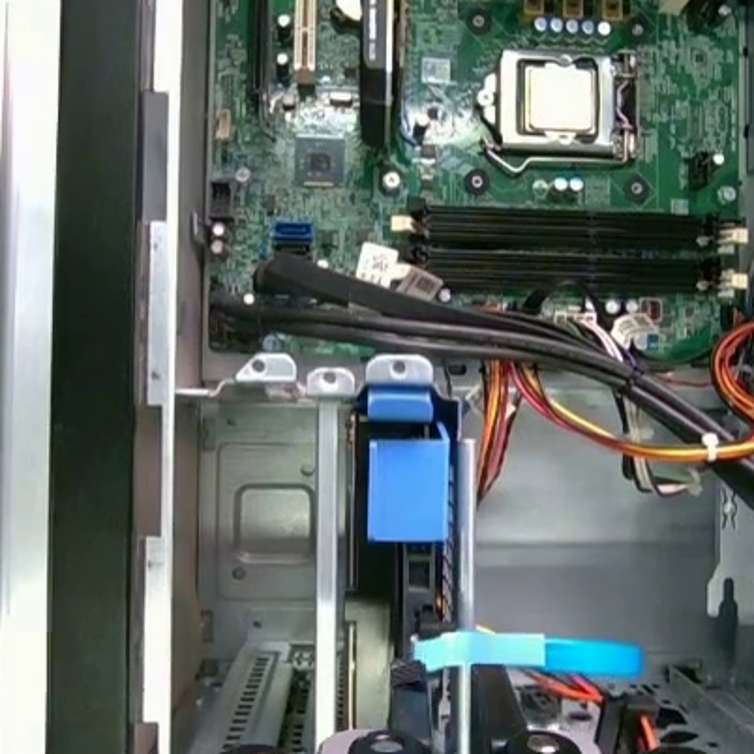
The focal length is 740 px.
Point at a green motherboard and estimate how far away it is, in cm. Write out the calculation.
Pixel: (289, 158)
Opposite edges: (211, 118), (738, 118)
Size in pixels = 738 - 211 = 527 px
Actual size: about 24.6 cm
Depth = focal length * actual size / size in pixels = 740 * 24.6 / 527 = 34.5 cm
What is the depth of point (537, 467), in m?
0.36
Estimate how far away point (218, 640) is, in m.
0.34
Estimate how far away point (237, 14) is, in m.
0.33
